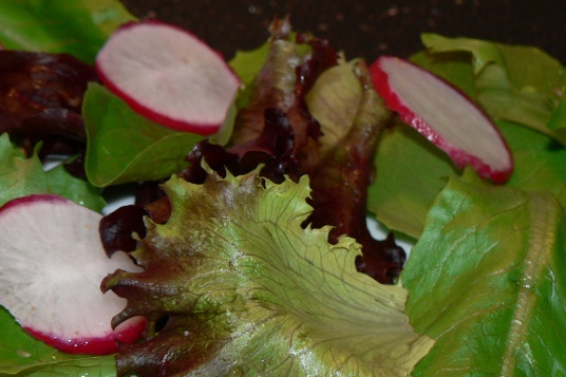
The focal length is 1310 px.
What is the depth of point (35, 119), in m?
0.275
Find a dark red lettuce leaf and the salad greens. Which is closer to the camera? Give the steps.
Dark red lettuce leaf: pixel (300, 151), depth ≈ 26.8 cm
Salad greens: pixel (264, 321), depth ≈ 23.4 cm
Depths: 23.4 < 26.8
Answer: salad greens
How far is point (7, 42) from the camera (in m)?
0.311
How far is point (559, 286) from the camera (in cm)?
25.6
